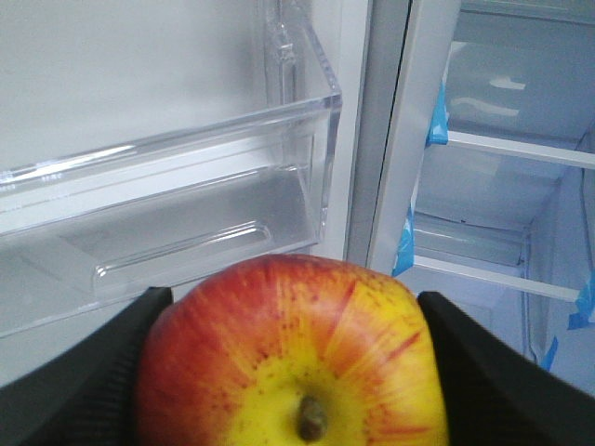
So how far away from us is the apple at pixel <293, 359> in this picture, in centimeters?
9

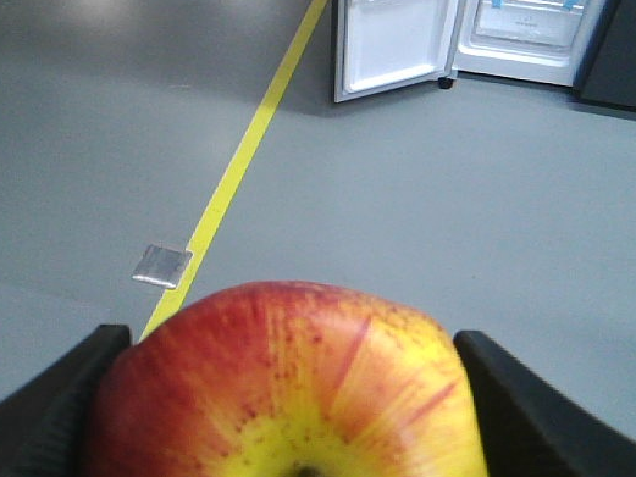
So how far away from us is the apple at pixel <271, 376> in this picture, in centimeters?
9

